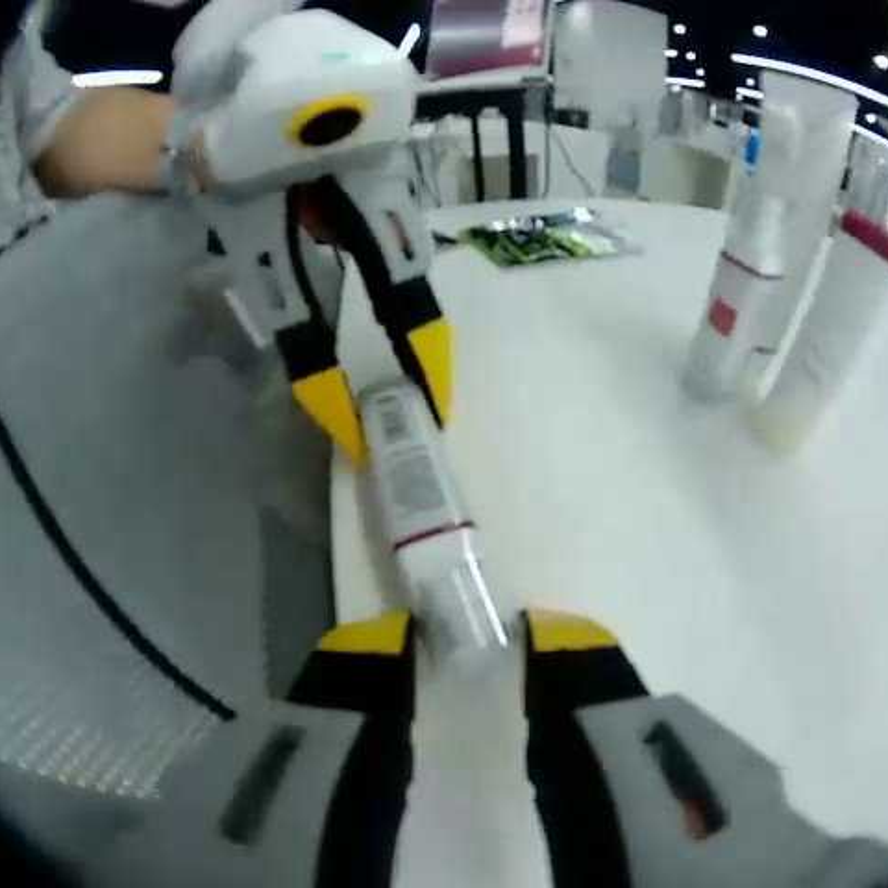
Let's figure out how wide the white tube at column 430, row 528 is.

My estimate is 1.0 inches.

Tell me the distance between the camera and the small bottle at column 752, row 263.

Close to 4.7 inches.

